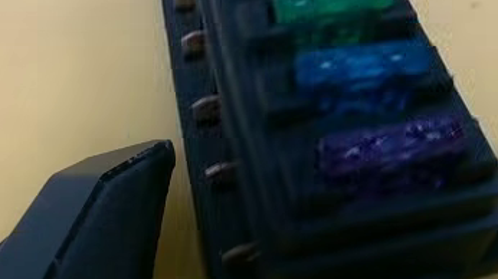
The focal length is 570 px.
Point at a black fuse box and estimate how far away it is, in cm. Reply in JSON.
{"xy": [284, 200], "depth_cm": 7.9}
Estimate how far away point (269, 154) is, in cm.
8.4
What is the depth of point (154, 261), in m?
0.10
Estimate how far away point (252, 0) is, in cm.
10.5
